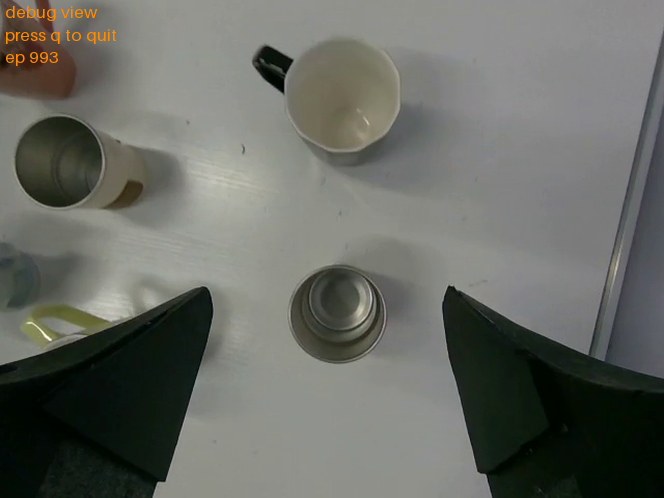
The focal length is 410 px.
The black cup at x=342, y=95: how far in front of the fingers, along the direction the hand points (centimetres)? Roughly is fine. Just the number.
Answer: 24
